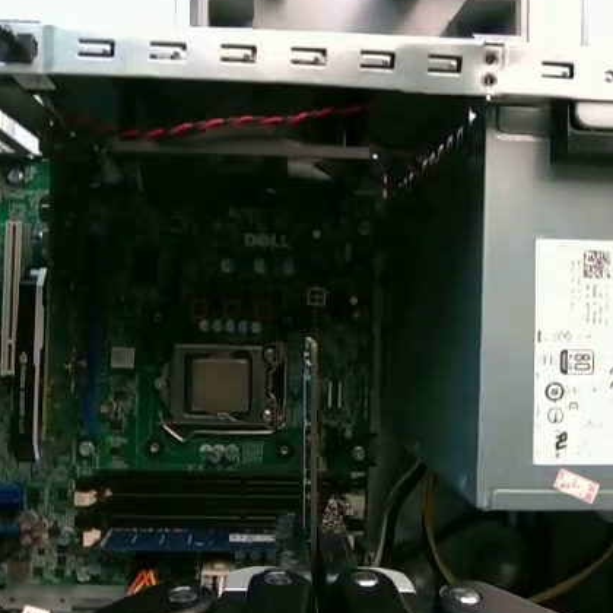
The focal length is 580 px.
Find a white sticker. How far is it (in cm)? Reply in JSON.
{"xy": [594, 289], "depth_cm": 20.0}
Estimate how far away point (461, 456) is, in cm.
21.3
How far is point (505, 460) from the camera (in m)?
0.20
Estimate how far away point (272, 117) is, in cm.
19.3
